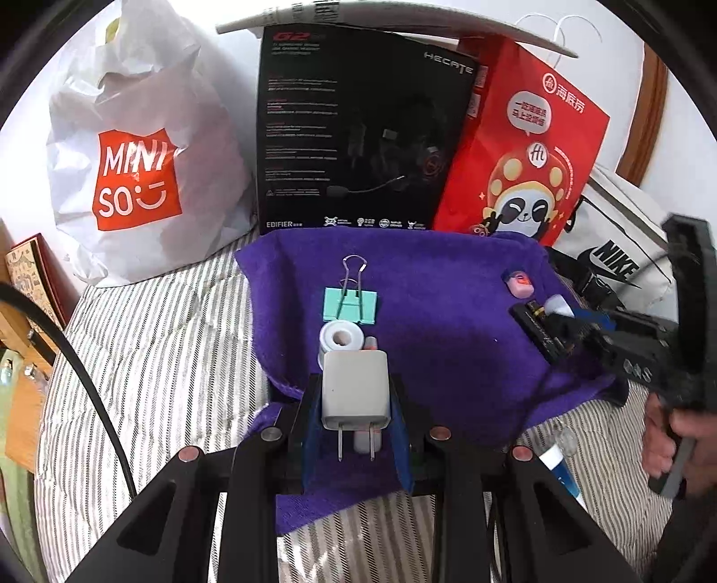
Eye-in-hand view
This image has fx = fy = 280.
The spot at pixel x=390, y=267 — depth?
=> 0.271 metres.
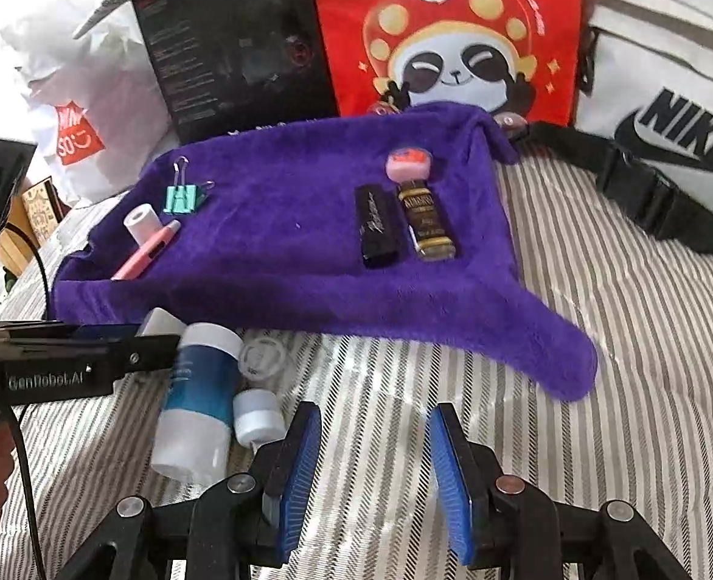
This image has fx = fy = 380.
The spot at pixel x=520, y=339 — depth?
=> 0.156 metres.
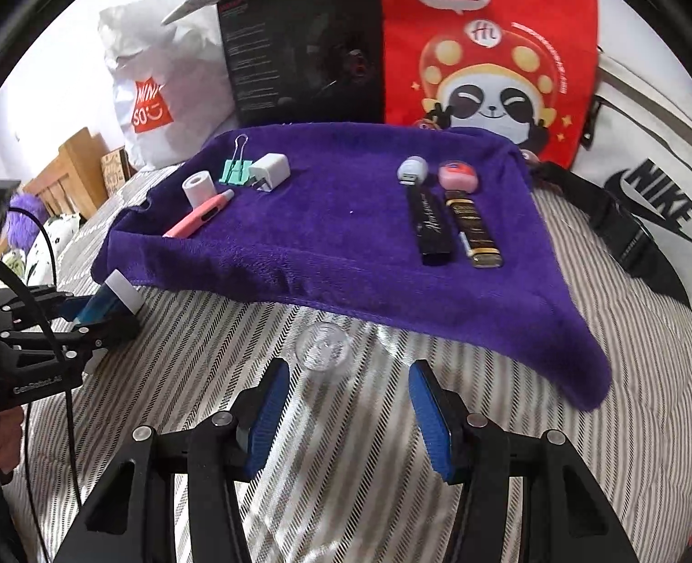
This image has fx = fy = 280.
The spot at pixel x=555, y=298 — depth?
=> 0.106 metres.
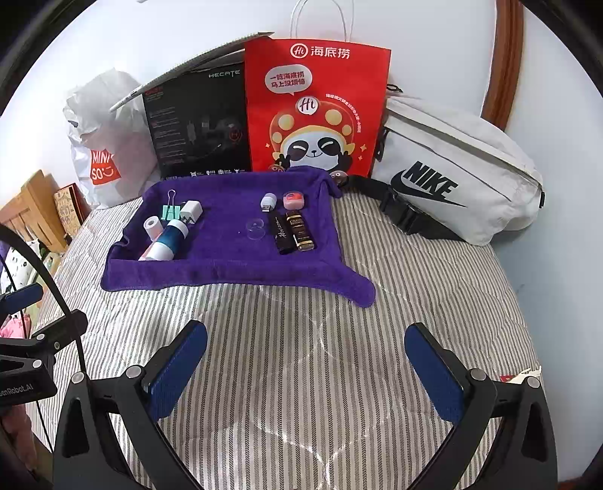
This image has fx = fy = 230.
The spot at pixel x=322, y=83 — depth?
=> 0.293 metres.
